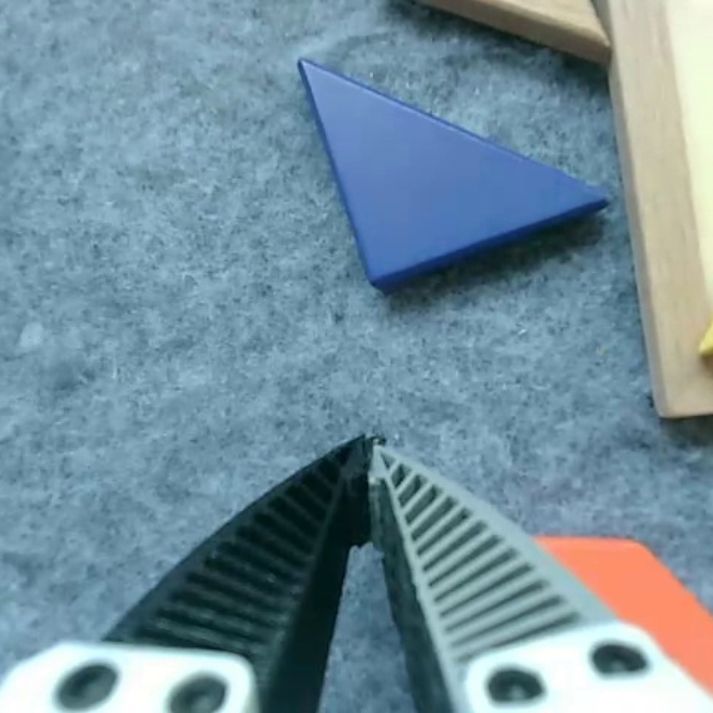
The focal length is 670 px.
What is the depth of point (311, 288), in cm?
13.6
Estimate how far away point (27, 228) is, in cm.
14.4
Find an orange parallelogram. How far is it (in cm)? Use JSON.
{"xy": [676, 626], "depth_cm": 11.4}
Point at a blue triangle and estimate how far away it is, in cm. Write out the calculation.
Location: (431, 184)
Edge pixels: (383, 290), (455, 126)
Apparent size = sqrt((455 - 383)^2 + (290 - 126)^2) = 179 px
Physical size: about 3.3 cm
Depth = focal length * physical size / apparent size = 670 * 3.3 / 179 = 12.4 cm
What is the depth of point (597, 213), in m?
0.130
